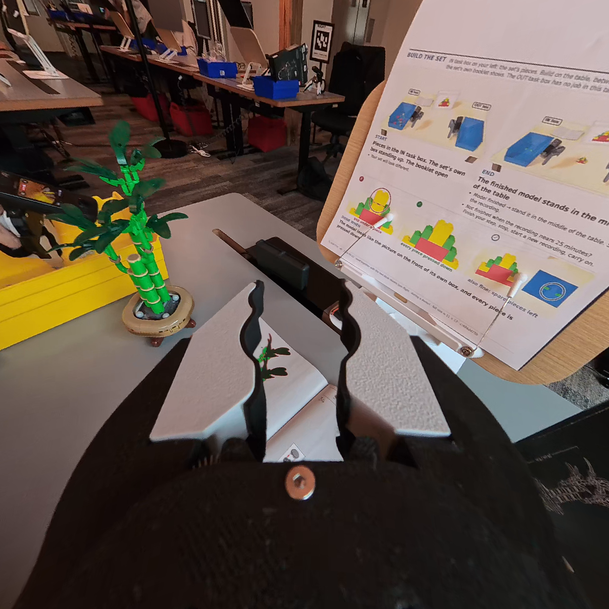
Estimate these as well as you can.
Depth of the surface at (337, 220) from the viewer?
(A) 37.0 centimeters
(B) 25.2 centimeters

(A)

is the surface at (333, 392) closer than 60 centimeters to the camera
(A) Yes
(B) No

(A)

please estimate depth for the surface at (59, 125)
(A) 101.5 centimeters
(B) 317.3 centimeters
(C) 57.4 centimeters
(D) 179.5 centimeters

(B)

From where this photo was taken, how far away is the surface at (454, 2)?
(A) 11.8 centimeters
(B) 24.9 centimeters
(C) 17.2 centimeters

(B)

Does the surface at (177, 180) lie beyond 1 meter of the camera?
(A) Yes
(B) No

(A)

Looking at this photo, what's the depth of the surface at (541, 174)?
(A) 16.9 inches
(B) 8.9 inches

(B)

